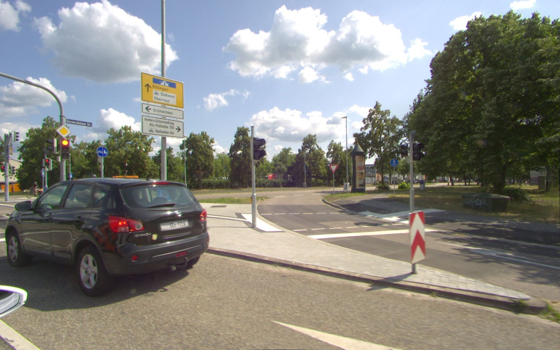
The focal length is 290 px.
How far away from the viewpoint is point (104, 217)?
3.71 m

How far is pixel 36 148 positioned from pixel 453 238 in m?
71.7

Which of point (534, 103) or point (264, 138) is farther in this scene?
point (534, 103)

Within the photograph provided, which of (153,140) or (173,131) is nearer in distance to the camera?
(173,131)

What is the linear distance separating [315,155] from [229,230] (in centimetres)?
6113

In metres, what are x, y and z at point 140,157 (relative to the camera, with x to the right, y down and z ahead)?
(-20.69, -3.25, 42.27)

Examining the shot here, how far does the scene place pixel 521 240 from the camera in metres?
8.18

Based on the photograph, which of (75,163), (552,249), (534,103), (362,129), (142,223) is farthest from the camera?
(75,163)

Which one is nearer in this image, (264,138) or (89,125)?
(264,138)

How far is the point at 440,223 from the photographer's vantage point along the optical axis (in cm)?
1111

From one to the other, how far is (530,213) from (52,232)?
16718 millimetres

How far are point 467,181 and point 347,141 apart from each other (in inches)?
1853

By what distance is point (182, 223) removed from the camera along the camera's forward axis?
4.26m

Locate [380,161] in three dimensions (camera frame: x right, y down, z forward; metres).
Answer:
(12.60, -2.33, 36.14)

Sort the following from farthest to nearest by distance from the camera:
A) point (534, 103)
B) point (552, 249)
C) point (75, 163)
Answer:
point (75, 163) > point (534, 103) > point (552, 249)

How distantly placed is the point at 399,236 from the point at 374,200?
12.2 metres

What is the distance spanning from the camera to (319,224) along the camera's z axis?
36.2ft

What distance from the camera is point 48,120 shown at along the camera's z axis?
168 feet

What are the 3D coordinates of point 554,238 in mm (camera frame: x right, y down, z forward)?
(7812, 1592, 8173)

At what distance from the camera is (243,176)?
2154 inches

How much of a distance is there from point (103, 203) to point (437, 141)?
1871cm

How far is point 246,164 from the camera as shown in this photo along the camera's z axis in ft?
176

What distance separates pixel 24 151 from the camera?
70.9 m
